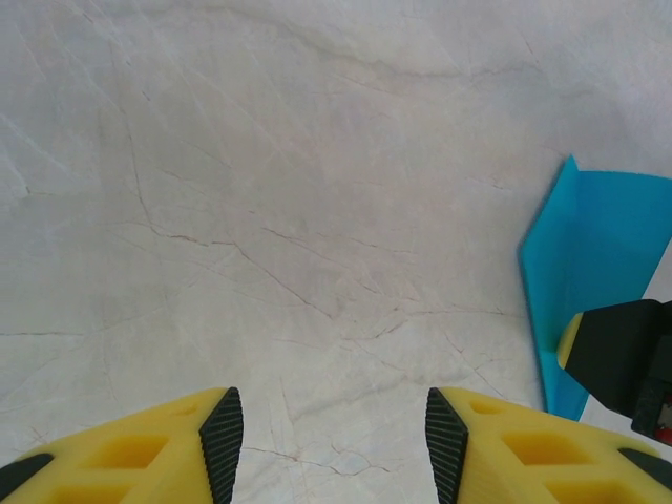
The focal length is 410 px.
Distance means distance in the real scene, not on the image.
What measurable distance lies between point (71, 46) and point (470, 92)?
22.1 centimetres

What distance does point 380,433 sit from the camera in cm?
20.9

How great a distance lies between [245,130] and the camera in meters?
0.20

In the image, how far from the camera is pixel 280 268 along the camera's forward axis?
0.20 m

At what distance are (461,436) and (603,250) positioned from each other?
0.851ft

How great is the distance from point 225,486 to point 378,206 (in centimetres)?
16.7

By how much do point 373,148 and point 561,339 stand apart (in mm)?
176

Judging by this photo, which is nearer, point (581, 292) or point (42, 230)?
point (42, 230)

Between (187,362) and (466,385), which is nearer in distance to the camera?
(187,362)

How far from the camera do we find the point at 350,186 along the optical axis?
22.0 centimetres

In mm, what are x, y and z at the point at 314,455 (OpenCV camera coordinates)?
(-7, 95, 194)

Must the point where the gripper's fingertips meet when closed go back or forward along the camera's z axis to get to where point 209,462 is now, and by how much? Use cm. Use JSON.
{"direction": "back", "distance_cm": 2.0}

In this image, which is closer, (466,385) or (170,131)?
(170,131)

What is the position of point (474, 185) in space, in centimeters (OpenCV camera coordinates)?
(9.0, -4.2, 25.6)

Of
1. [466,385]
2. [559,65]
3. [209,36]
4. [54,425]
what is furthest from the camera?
[559,65]

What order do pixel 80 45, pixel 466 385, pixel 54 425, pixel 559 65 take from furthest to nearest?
pixel 559 65 → pixel 466 385 → pixel 80 45 → pixel 54 425

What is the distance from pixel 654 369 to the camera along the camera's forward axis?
0.18 meters

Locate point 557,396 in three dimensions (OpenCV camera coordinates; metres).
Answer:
(0.144, 0.090, 0.258)

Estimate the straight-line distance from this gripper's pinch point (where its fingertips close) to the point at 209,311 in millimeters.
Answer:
105

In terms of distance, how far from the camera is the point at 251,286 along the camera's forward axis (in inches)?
7.54

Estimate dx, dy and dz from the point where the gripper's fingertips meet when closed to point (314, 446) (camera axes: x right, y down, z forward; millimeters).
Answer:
(-8, 56, 101)

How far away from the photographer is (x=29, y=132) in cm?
16.3

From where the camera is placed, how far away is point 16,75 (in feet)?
0.54

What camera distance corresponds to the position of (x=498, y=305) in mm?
252

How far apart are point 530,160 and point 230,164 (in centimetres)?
20.5

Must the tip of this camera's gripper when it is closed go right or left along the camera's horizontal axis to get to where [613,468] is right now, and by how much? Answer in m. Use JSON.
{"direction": "right", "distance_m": 0.039}

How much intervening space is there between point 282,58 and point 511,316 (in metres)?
0.20
